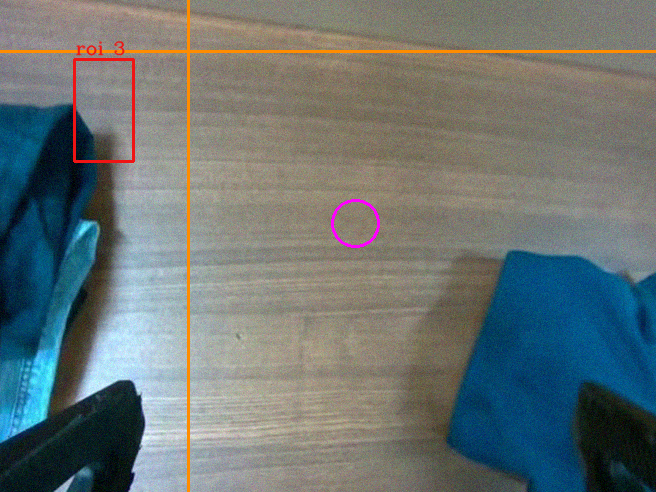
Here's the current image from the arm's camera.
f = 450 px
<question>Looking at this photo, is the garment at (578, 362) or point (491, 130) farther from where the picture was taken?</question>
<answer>point (491, 130)</answer>
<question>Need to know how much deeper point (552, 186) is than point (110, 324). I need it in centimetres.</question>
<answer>around 8.0 centimeters</answer>
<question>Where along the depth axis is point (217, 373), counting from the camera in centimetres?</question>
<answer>around 36.1 centimeters</answer>
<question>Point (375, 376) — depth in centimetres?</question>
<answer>around 37.5 centimeters</answer>
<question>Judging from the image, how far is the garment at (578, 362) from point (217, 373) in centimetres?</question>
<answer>around 30.1 centimeters</answer>
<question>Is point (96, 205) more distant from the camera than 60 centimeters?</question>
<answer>no</answer>
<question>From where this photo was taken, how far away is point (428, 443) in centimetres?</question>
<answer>around 36.8 centimeters</answer>
